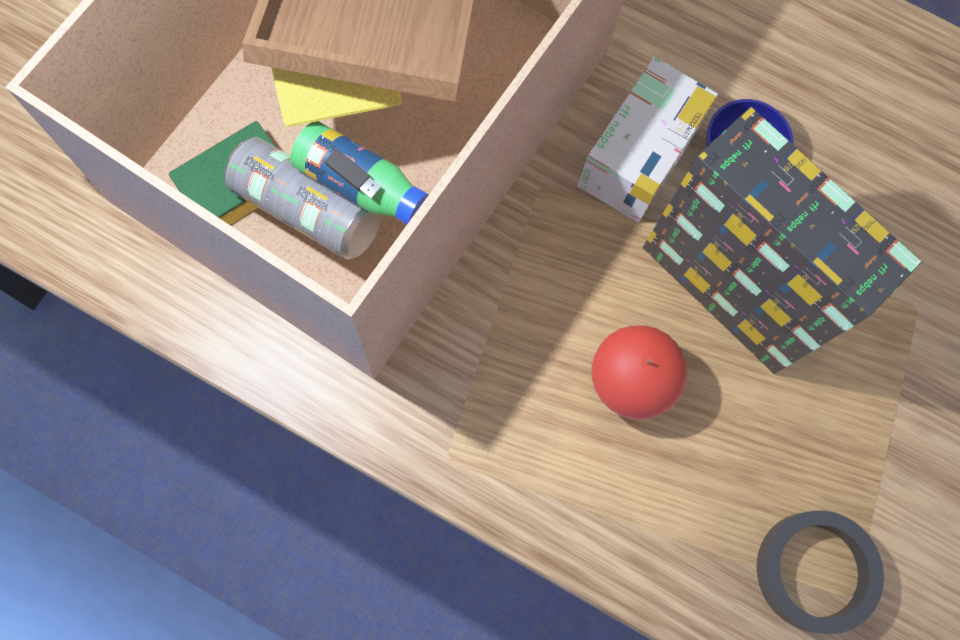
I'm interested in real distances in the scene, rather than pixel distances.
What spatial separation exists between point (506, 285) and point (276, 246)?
215 mm

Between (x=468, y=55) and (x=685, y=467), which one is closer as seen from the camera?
(x=685, y=467)

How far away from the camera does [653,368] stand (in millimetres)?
804

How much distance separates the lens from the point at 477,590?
140.7cm

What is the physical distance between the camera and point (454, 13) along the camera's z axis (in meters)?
0.79

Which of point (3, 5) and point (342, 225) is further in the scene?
point (3, 5)

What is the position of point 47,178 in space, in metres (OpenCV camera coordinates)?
(-0.403, -0.132, 0.908)

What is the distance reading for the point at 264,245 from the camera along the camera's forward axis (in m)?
0.90

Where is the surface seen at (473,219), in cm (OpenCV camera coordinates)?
(-0.6, -8.8, 84.9)

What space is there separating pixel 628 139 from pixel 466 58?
0.20 meters

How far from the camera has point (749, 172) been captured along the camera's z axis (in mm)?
708

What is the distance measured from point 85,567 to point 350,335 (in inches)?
21.77

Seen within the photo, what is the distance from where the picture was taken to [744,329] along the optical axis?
0.86m

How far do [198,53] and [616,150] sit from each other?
0.39m

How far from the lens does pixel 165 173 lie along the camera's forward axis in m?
0.91

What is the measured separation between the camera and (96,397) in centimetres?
145.8
